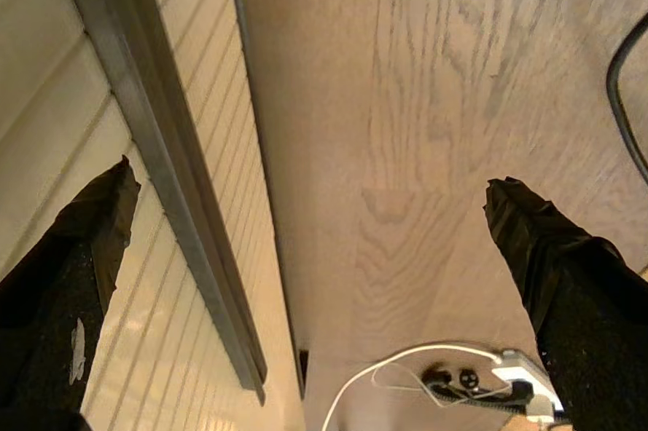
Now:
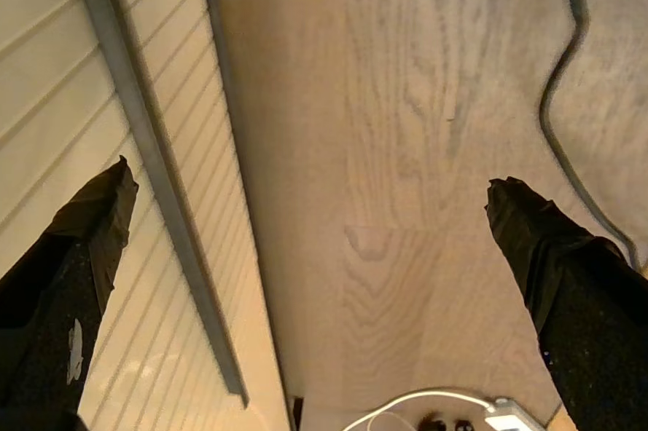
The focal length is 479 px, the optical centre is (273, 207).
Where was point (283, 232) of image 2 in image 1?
[296, 195]
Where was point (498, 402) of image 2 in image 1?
[505, 354]
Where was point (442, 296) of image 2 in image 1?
[460, 258]
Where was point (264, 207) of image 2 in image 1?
[276, 169]
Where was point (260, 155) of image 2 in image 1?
[273, 114]
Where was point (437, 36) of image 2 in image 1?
out of view
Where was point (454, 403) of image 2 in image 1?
[461, 355]
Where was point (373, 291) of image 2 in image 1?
[388, 253]
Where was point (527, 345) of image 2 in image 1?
hidden
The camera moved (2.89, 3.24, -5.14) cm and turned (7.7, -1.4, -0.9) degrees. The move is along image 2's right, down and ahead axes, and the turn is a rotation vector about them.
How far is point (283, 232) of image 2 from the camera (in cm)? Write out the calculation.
In image 1: (296, 195)
Lens distortion: small
With the camera's turn undone = (296, 195) rotated by (-7.7, 1.4, 0.9) degrees = (308, 260)
Shift in y = 260 − 232 = 28 px
Pixels from centre = 260 − 207 = 53 px
Depth = (focal length × move down − pixels from centre × move ahead) ÷ shift = (479 × 3.24 − 53 × (-5.14)) ÷ 28 = (1551.96 − (-272.42)) ÷ 28 = 1824.38 ÷ 28 = 65.2 cm
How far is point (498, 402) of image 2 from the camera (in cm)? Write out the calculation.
In image 1: (505, 354)
Lens distortion: small
With the camera's turn undone = (505, 354) rotated by (-7.7, 1.4, 0.9) degrees = (530, 434)
Shift in x = 530 − 498 = 32 px
Pixels from centre = 530 − 273 = 257 px
Depth = (focal length × move right − pixels from centre × move ahead) ÷ shift = (479 × 2.89 − 257 × (-5.14)) ÷ 32 = (1384.31 − (-1320.98)) ÷ 32 = 2705.29 ÷ 32 = 84.5 cm
